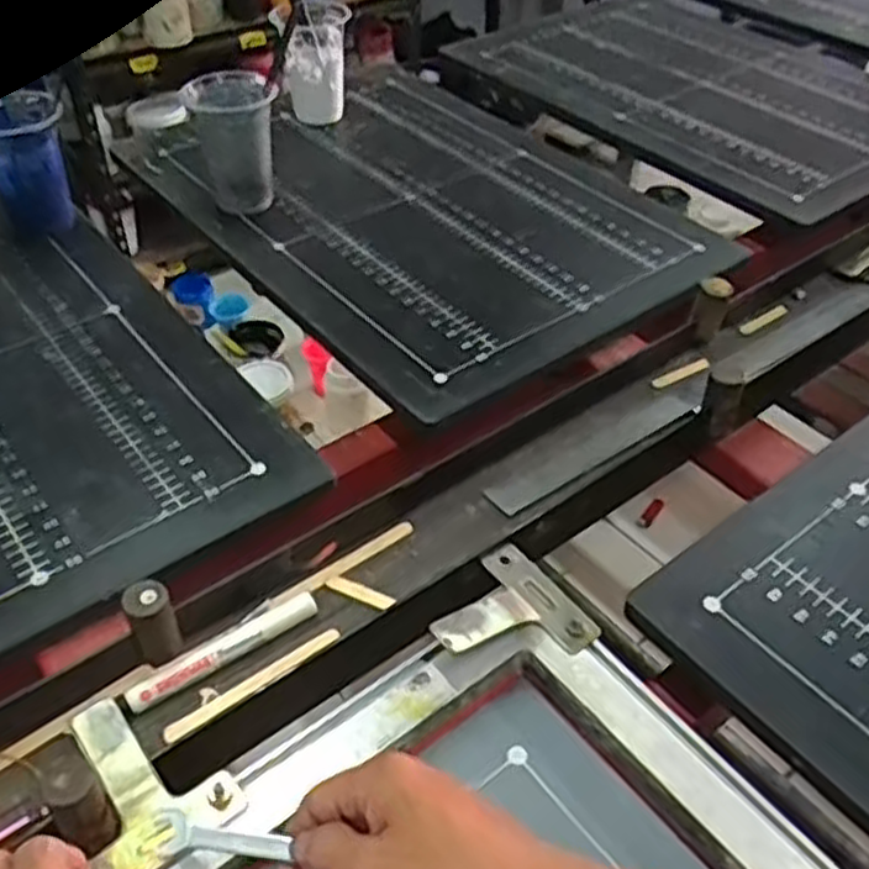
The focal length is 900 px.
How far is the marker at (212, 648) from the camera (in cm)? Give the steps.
Edge pixels: (126, 704), (314, 599)
Physical size across the view ~ 12.6 cm
Apparent size = sqrt((314 - 126)**2 + (704 - 599)**2) = 215 px
Distance from the camera = focal length * physical size / apparent size = 900 * 12.6 / 215 = 52.7 cm
